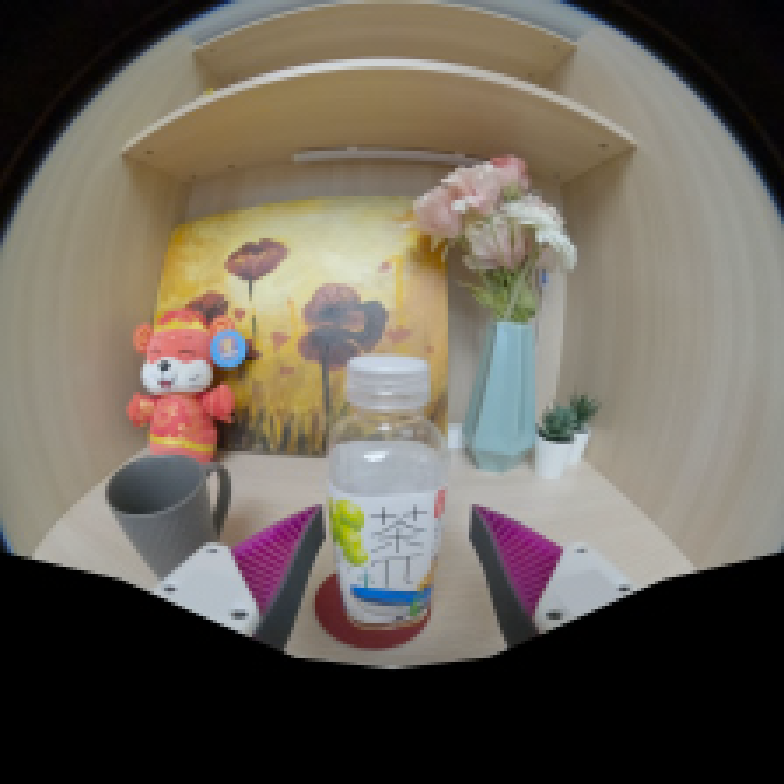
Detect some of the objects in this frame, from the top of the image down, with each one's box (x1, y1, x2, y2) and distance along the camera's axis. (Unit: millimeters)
- pink flower bouquet: [413, 154, 578, 322], 306 mm
- yellow flower painting: [158, 196, 448, 455], 412 mm
- red plush toy: [126, 312, 234, 462], 332 mm
- light blue vase: [462, 322, 536, 472], 370 mm
- clear plastic bottle: [329, 354, 448, 630], 135 mm
- small potted succulent: [567, 392, 598, 466], 389 mm
- small potted succulent: [536, 402, 578, 480], 378 mm
- gray mug: [105, 455, 231, 578], 185 mm
- dark red coaster: [315, 574, 430, 648], 190 mm

